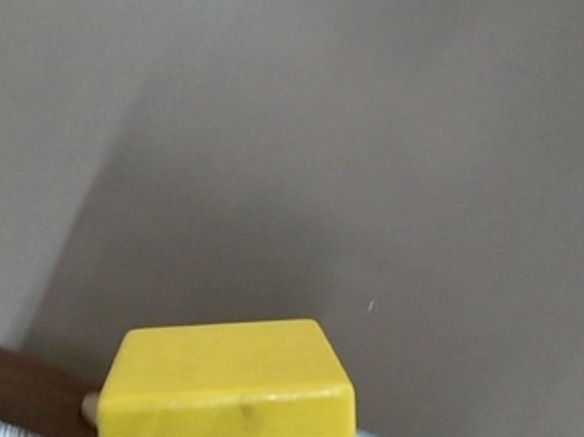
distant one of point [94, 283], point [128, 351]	point [94, 283]
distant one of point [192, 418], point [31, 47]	point [31, 47]
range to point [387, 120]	44.6 centimeters
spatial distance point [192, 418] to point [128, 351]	3.3 centimeters
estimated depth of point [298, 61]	43.2 centimeters
